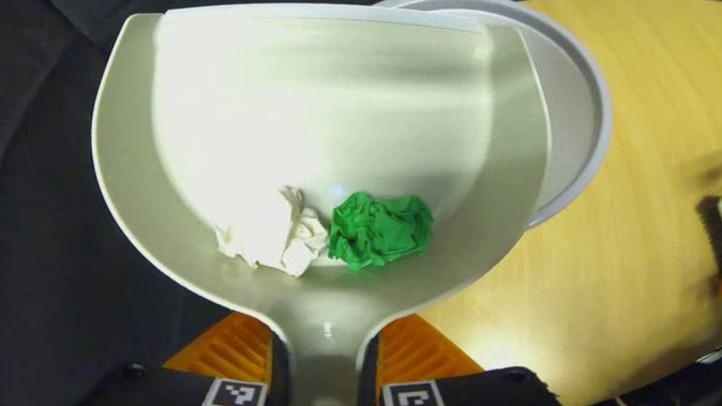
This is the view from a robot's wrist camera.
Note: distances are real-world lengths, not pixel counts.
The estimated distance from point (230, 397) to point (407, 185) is 11.8 cm.
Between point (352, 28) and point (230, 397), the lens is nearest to point (230, 397).
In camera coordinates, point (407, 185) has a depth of 15.3 cm.
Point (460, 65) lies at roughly 14.7 cm from the camera.
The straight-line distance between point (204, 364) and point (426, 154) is 13.0 cm.
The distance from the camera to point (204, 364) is 8.7 cm.
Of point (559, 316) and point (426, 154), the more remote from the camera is point (559, 316).
